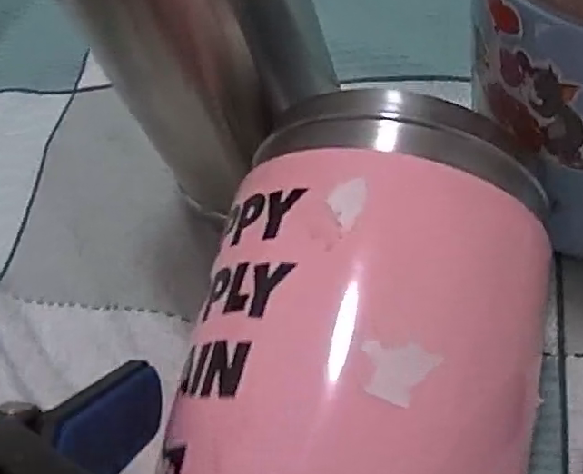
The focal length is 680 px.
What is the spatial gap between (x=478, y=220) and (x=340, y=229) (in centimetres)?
2.9

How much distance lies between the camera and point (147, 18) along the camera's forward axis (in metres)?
0.14

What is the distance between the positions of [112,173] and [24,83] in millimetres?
85

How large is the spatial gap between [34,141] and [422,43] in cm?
17.1

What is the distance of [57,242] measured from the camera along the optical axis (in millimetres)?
250

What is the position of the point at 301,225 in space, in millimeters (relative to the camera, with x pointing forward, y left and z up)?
(135, -2, 2)

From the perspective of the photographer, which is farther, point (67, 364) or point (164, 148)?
point (67, 364)

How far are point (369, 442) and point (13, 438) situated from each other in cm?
6.1

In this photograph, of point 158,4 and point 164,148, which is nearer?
point 158,4

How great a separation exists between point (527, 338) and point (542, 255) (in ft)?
0.07

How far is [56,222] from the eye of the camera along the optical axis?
10.07 inches

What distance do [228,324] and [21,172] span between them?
179mm

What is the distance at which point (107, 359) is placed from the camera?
21.7 centimetres

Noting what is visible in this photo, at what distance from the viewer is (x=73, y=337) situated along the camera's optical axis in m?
0.23

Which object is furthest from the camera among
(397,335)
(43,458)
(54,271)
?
(54,271)

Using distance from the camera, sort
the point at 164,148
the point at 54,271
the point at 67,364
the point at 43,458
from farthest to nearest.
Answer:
the point at 54,271 > the point at 67,364 > the point at 164,148 > the point at 43,458

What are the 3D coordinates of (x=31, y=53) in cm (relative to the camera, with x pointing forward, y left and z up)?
(31.1, 13.2, 8.9)

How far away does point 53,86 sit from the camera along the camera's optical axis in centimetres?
29.7

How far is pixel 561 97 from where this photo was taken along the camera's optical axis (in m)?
0.14

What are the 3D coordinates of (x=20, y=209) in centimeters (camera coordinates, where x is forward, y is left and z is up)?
(26.4, 11.2, 1.0)

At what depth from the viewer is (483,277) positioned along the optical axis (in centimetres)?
13.1

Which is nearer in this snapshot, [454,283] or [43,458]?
[43,458]

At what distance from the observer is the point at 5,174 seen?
10.80 inches
